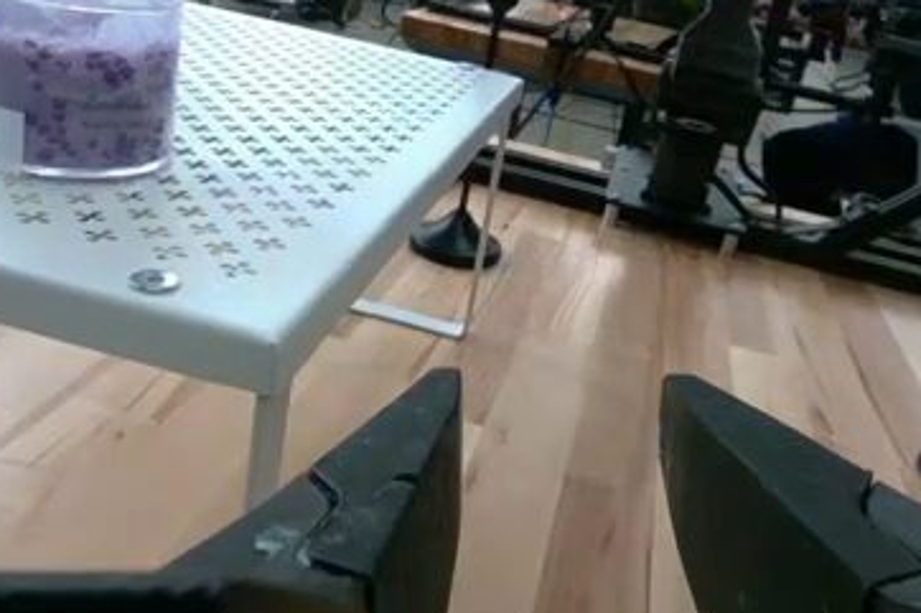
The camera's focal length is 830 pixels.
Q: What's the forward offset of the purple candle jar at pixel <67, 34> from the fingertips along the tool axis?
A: 10.7 centimetres
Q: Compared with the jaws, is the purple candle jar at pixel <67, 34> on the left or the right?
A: left
